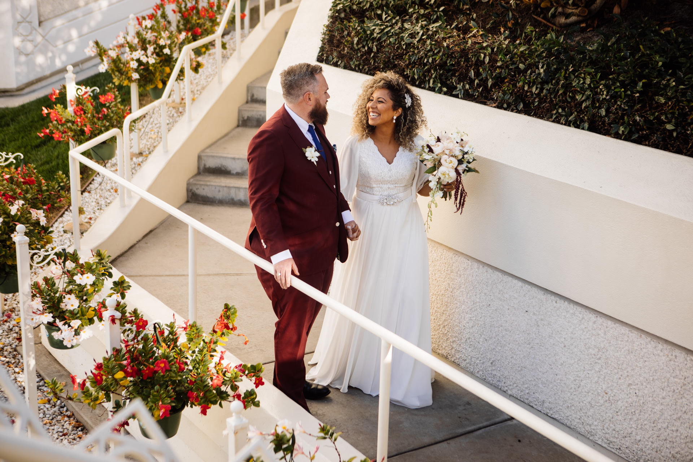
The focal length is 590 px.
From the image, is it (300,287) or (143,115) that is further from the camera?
(143,115)

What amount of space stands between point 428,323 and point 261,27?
189 inches

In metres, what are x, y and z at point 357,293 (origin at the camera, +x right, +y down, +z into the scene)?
(0.06, 0.35, 3.33)

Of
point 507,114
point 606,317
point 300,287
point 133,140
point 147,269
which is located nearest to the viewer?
point 300,287

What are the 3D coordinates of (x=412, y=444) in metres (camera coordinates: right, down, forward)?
(0.32, 1.04, 2.90)

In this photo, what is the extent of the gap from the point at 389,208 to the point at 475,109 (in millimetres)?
892

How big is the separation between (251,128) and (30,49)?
12.1ft

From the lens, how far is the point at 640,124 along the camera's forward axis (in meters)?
3.05

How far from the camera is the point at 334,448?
2379 mm

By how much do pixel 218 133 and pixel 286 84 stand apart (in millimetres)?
3652

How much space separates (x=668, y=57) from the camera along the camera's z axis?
3.04 metres

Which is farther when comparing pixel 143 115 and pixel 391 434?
pixel 143 115

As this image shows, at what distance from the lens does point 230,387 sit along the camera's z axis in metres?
2.57

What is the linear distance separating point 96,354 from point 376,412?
71.7 inches

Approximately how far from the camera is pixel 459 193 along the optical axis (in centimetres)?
347

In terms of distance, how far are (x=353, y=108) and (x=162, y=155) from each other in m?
2.57

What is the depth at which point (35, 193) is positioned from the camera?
4234 mm

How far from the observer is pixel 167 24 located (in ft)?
24.3

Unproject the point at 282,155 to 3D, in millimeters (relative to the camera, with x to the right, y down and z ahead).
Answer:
(-288, -341, 2686)

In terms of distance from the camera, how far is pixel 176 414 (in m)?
2.54

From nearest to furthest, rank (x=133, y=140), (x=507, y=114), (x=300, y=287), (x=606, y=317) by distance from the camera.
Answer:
(x=300, y=287)
(x=606, y=317)
(x=507, y=114)
(x=133, y=140)

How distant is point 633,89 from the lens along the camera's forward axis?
3061 millimetres
